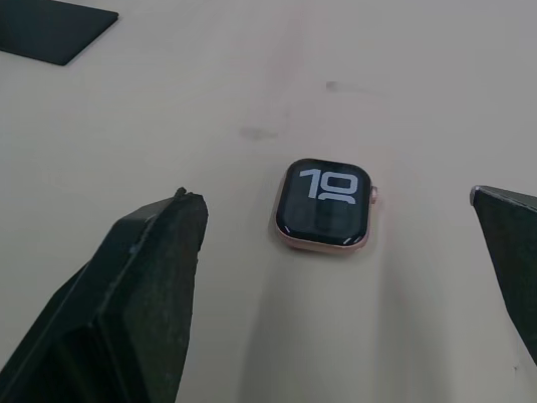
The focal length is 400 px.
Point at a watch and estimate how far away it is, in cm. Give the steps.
Location: (326, 199)
Opposite edges: (280, 197), (369, 215)
Size in the image = √((369 - 280)² + (215 - 197)²) = 91 px
True size ≈ 3.3 cm
Depth = focal length × true size / size in the image = 400 × 3.3 / 91 = 14.5 cm
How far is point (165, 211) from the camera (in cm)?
7.8
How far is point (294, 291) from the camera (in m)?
0.134
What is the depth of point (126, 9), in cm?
26.3
